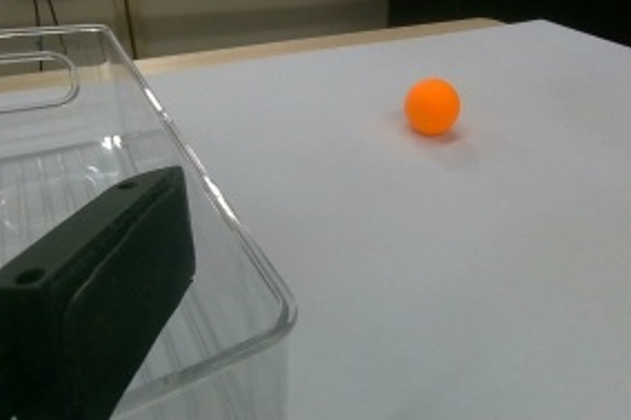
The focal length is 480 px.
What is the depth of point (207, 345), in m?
0.183
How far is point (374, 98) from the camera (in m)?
0.401
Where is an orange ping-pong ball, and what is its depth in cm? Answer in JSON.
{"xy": [432, 103], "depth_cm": 33.3}
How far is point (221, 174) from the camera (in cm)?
28.5
